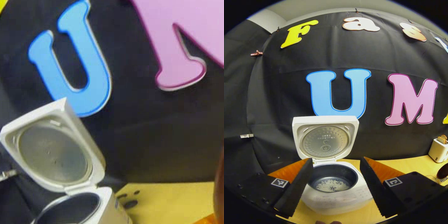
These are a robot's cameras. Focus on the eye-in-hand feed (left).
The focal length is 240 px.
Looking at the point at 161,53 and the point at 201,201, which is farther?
the point at 201,201

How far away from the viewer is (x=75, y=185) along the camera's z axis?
589 millimetres

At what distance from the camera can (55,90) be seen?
712 mm

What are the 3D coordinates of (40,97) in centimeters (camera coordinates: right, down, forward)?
(-25.6, -5.1, 78.5)

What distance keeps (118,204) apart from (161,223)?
0.483 ft

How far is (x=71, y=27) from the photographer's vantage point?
566 millimetres

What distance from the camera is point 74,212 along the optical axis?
496mm

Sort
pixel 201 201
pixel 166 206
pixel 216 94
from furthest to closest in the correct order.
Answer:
pixel 166 206, pixel 201 201, pixel 216 94

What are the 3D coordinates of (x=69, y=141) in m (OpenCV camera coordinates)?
(-0.098, 0.070, 0.513)

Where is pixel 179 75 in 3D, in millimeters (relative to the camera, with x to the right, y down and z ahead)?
(134, -84, 449)

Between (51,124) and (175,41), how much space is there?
319 mm

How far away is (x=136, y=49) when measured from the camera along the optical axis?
1.586 ft

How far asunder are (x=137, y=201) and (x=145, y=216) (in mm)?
110

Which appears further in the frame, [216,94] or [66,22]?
[66,22]

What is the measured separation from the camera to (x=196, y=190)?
614mm

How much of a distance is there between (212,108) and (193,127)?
76 millimetres

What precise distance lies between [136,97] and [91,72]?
0.142m

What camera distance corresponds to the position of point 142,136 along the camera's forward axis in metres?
0.610

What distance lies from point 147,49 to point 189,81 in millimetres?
116

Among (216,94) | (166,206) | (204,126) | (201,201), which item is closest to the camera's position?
(216,94)

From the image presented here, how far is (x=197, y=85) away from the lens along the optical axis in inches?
17.36

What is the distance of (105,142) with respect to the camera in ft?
2.313
